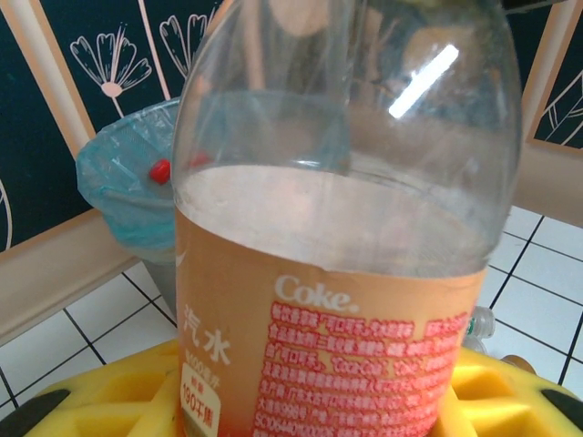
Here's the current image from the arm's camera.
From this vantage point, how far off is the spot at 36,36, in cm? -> 44.7
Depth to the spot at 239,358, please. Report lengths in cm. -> 5.3
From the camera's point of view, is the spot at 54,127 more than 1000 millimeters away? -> No
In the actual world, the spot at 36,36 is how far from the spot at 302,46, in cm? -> 51.6
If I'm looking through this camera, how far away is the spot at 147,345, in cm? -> 50.1
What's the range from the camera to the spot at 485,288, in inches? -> 21.4
